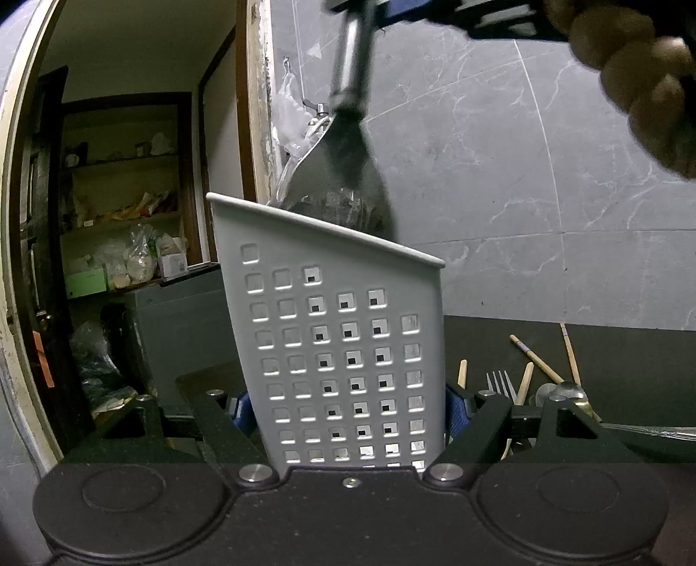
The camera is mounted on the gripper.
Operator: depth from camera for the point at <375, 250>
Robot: The z-distance from the camera to the point at <375, 250> is 4.1 inches.
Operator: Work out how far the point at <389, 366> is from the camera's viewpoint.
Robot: The distance from the camera to the point at <389, 366> is 4.4 inches.
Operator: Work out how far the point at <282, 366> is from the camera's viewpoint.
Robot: Seen from the camera, the point at <282, 366> lies at a depth of 4.5 inches.
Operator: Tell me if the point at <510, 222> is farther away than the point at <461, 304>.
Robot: No
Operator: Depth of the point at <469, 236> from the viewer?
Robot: The camera sees the point at <469, 236> at a depth of 21.5 inches.
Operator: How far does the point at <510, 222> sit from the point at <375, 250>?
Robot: As the crow flies, the point at <375, 250> to the point at <510, 222> is 18.4 inches.
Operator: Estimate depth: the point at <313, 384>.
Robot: The distance between the lens and the point at <313, 384> is 4.5 inches.
